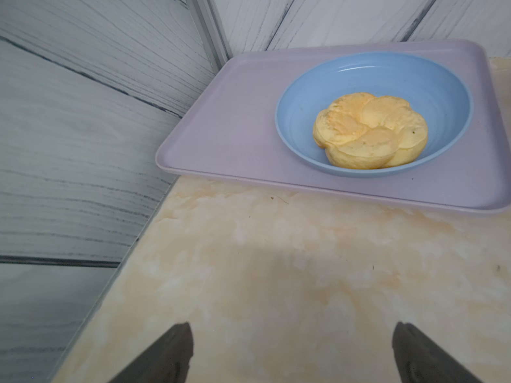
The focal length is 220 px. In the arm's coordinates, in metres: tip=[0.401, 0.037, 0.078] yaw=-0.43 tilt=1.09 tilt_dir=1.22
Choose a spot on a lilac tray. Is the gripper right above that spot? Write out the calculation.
Lilac tray: at (225, 142)
Where the gripper would land: (300, 343)
Gap right in the picture ≈ -0.084 m
Gap up in the picture ≈ 0.199 m
Picture right, in the arm's axes = (cos(yaw), sin(yaw)) = (cos(-0.43), sin(-0.43)) = (0.909, -0.417)
Picture up, in the arm's axes = (-sin(yaw), cos(yaw)) = (0.417, 0.909)
Move = gap right · picture right + gap up · picture up = -0.084 · (0.909, -0.417) + 0.199 · (0.417, 0.909) = (0.007, 0.216) m
Target = tip + move = (0.401, 0.037) + (0.007, 0.216) = (0.408, 0.253) m
Length of the move = √(0.007² + 0.216²) = 0.216 m
Lined up (within 0.02 m)? 0.216 ≥ 0.02, so no
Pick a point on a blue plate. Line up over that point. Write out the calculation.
Blue plate: at (406, 76)
Where the gripper would land: (300, 343)
Gap right in the picture ≈ 0.140 m
Gap up in the picture ≈ 0.253 m
Picture right, in the arm's axes = (cos(yaw), sin(yaw)) = (cos(-0.43), sin(-0.43)) = (0.909, -0.417)
Picture up, in the arm's axes = (-sin(yaw), cos(yaw)) = (0.417, 0.909)
Move = gap right · picture right + gap up · picture up = 0.140 · (0.909, -0.417) + 0.253 · (0.417, 0.909) = (0.233, 0.172) m
Target = tip + move = (0.401, 0.037) + (0.233, 0.172) = (0.634, 0.209) m
Length of the move = √(0.233² + 0.172²) = 0.290 m
Lined up already (within 0.02 m)? 0.290 ≥ 0.02, so no
